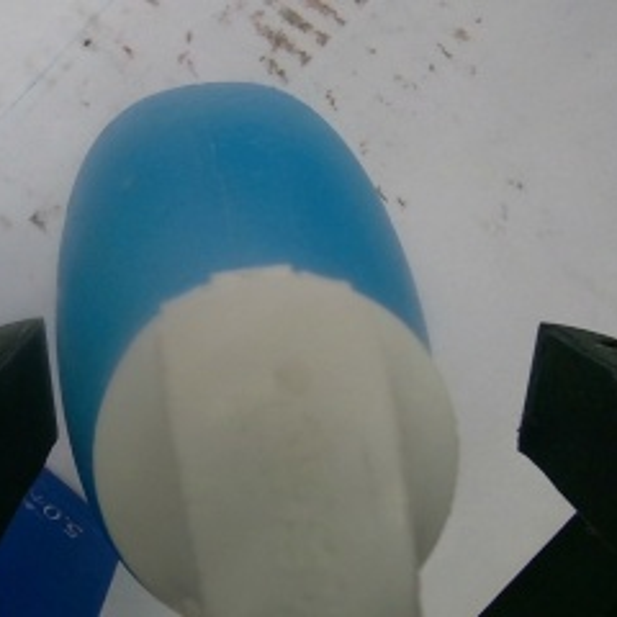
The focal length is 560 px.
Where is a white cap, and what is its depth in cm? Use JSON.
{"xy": [278, 443], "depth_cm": 4.2}
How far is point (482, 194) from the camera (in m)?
0.239
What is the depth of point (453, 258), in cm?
23.9
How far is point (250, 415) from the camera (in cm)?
4.3
